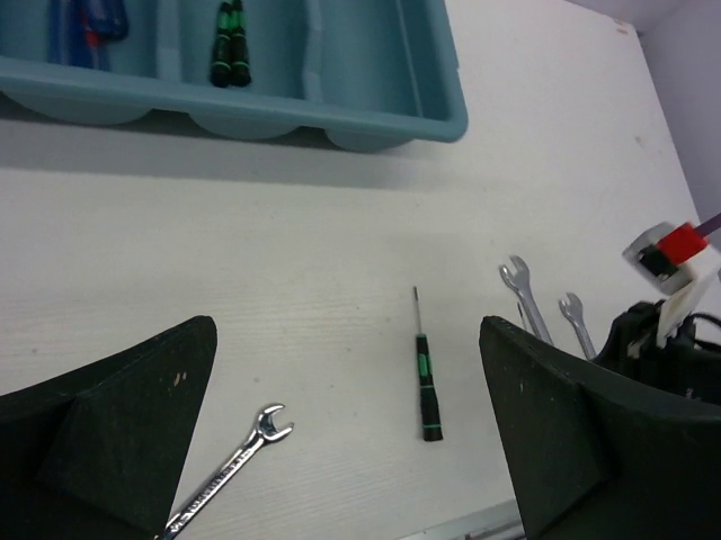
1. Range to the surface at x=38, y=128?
It's roughly 12.8 in from the lens.
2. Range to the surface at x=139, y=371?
It's roughly 3.9 in from the lens.
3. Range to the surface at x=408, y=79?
It's roughly 17.3 in from the lens.
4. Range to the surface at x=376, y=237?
It's roughly 16.9 in from the lens.
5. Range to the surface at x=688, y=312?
It's roughly 10.8 in from the lens.
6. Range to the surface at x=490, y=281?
It's roughly 18.8 in from the lens.
